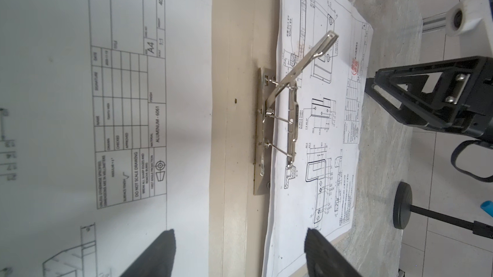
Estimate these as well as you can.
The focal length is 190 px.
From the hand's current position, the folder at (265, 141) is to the right.
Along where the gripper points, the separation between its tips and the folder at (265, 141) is 3.2 inches.
